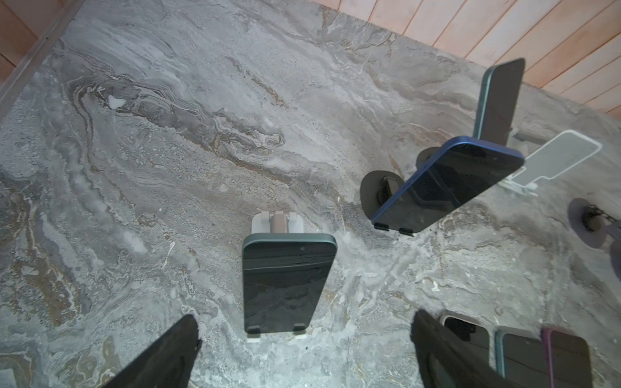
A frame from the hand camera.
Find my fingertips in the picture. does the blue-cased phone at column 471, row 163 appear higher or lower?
Higher.
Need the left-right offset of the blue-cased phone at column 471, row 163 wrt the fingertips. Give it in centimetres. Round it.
14 centimetres to the right.
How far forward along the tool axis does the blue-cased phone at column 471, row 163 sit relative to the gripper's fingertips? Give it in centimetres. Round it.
11 centimetres.
